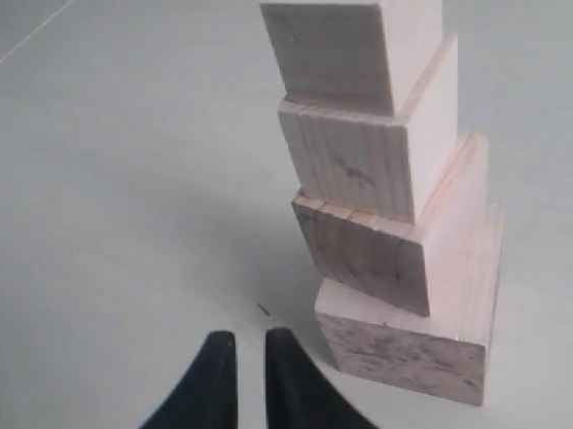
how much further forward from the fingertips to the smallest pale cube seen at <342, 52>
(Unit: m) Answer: 0.058 m
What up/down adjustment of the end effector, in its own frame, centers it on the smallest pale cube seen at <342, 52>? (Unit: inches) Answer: Up by 2.7 in
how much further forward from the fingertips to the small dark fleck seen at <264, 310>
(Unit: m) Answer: 0.216 m
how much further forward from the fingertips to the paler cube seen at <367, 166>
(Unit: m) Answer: 0.076 m
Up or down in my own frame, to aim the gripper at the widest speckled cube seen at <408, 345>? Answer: Down
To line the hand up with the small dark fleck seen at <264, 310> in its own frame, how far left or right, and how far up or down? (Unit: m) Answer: Right by 0.017 m; down by 0.108 m
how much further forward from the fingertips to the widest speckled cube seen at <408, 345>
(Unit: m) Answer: 0.110 m
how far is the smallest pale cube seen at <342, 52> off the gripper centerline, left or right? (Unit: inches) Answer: Right by 1.1 in
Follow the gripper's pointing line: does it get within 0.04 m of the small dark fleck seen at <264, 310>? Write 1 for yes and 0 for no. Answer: 0
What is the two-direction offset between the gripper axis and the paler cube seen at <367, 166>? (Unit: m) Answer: Right by 0.044 m; up by 0.031 m
